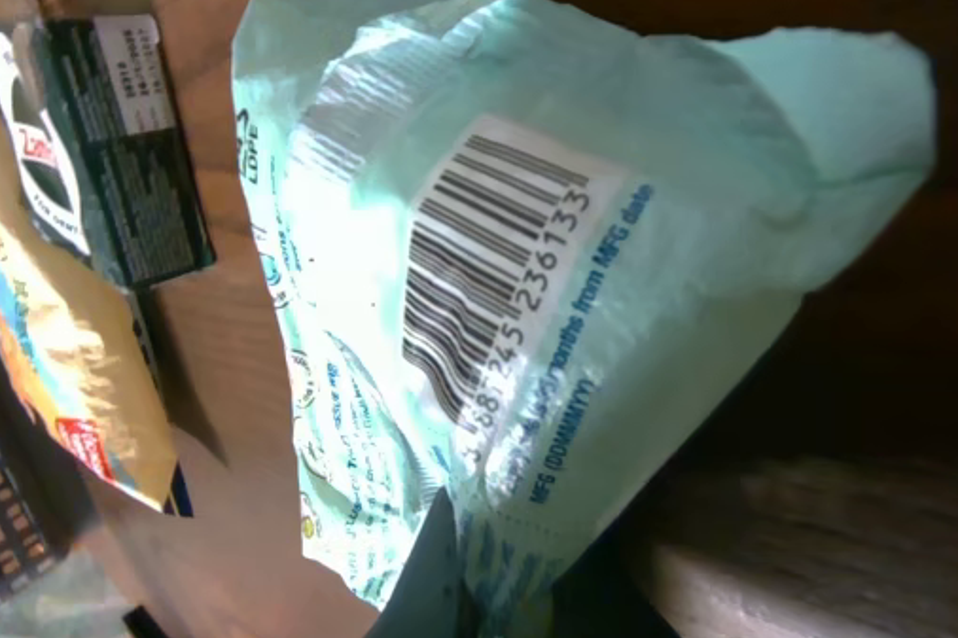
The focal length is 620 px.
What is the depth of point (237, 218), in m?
0.15
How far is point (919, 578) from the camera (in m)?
0.07
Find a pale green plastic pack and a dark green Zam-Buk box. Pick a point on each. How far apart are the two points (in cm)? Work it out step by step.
Pale green plastic pack: pixel (563, 195), depth: about 6.3 cm
Dark green Zam-Buk box: pixel (74, 70), depth: about 13.0 cm
Gap in the image plane: about 10.4 cm
Depth gap = 13.0 - 6.3 = 6.7 cm
Distance = sqrt(gap in the image plane^2 + depth gap^2) = sqrt(10.4^2 + 6.7^2) = 12.4 cm
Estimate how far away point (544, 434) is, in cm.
6.5
